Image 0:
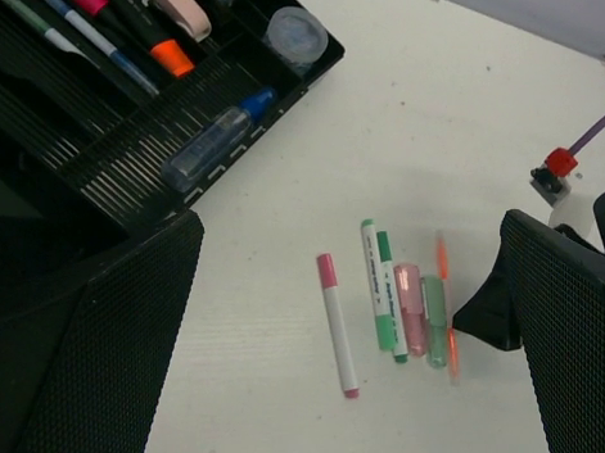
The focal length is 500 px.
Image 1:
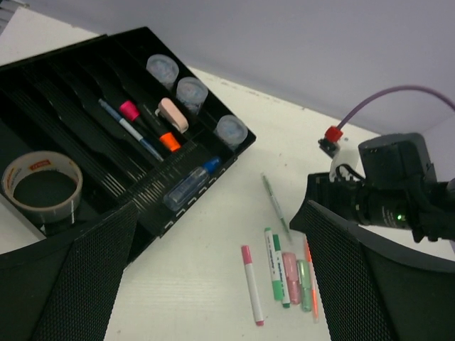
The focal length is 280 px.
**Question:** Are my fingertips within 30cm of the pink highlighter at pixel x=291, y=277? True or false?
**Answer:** False.

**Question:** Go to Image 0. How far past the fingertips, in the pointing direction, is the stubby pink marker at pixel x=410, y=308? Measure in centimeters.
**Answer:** 13cm.

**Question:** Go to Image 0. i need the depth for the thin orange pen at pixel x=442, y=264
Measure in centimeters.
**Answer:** 52cm.

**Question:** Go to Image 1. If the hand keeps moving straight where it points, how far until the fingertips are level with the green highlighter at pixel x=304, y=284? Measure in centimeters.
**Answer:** 9cm.

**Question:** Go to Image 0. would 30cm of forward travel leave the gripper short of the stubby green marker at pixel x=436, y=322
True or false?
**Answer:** False.

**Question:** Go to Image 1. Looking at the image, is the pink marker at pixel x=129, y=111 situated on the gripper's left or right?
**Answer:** Left.

